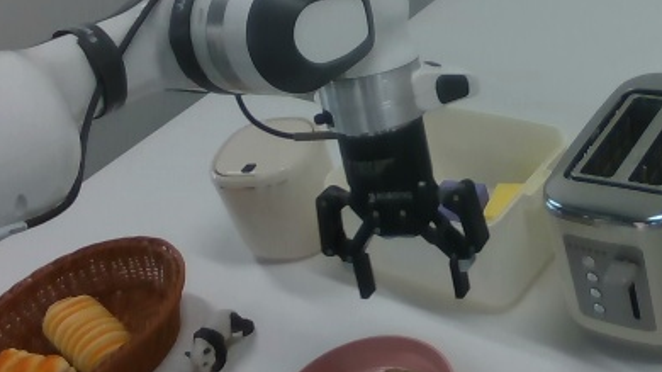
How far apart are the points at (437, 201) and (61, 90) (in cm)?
34.6
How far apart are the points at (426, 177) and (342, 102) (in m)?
0.100
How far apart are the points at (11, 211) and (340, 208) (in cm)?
36.2
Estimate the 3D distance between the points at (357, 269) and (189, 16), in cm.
28.1
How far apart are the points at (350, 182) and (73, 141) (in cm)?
29.2
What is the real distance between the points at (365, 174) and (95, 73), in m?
0.226
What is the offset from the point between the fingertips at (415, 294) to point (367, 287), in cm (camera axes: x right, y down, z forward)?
-4.3, -0.5, 0.7
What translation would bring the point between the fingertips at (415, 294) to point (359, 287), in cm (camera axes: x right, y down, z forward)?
-5.0, -0.6, 0.2
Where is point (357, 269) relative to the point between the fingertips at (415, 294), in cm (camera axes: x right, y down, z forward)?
-5.1, -2.3, -0.5
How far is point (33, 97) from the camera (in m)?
0.583
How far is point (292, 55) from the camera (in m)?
0.728
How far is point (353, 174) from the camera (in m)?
0.857
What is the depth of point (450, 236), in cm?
90.0
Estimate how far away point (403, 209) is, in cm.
87.2
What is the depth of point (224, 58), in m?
0.742
